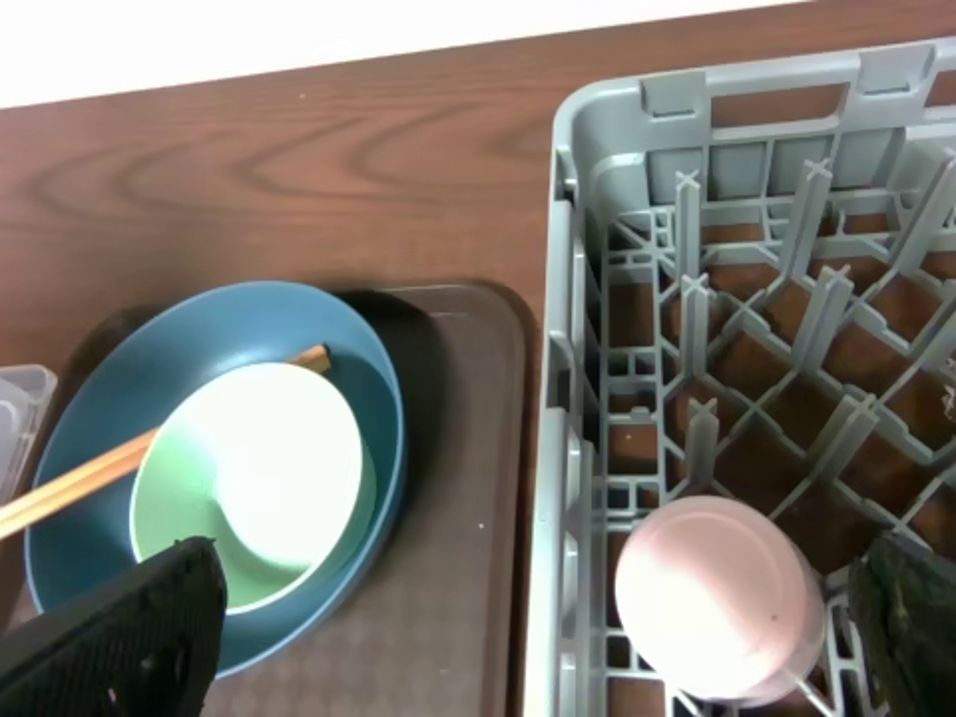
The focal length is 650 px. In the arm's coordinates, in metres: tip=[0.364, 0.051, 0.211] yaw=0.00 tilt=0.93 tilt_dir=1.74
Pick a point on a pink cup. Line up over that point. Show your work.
Pink cup: pixel (716, 594)
Spot straight below the gripper: (637, 660)
Offset right in the picture ≈ 0.031 m
Offset up in the picture ≈ 0.015 m
Picture right, in the arm's axes = (cos(yaw), sin(yaw)) = (cos(0.00), sin(0.00)) = (1.000, 0.000)
Picture up, in the arm's axes = (-sin(yaw), cos(yaw)) = (0.000, 1.000)
Move = offset right * picture right + offset up * picture up = 0.031 * (1.000, 0.000) + 0.015 * (0.000, 1.000) = (0.031, 0.015) m
New position = tip + move = (0.364, 0.051) + (0.031, 0.015) = (0.395, 0.066) m
Length of the move = sqrt(0.031^2 + 0.015^2) = 0.034 m
Lined up before moving (within 0.02 m)? 0.034 >= 0.02, so no
